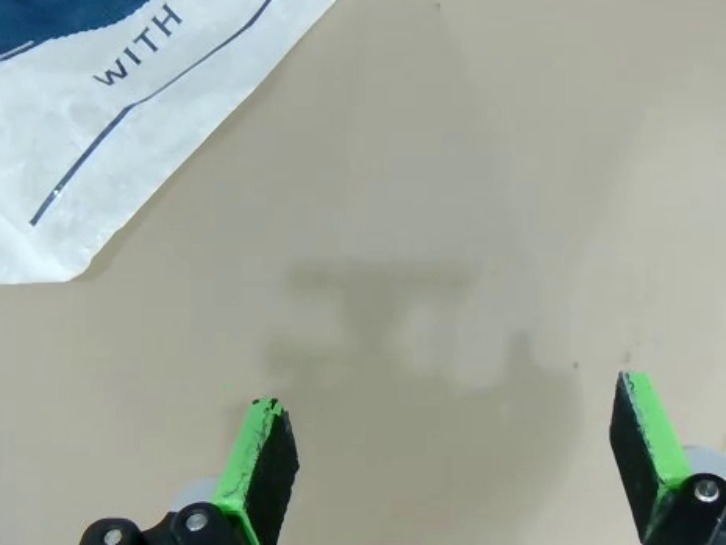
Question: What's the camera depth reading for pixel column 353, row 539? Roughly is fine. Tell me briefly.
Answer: The distance between the lens and pixel column 353, row 539 is 24 centimetres.

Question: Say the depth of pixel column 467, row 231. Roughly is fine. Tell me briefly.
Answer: Pixel column 467, row 231 lies at roughly 25 centimetres from the camera.

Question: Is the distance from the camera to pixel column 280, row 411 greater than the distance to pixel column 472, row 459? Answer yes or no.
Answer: no

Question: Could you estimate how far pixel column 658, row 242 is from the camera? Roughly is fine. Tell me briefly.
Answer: Seen from the camera, pixel column 658, row 242 lies at a depth of 26 centimetres.

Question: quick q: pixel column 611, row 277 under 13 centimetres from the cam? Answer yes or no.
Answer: no

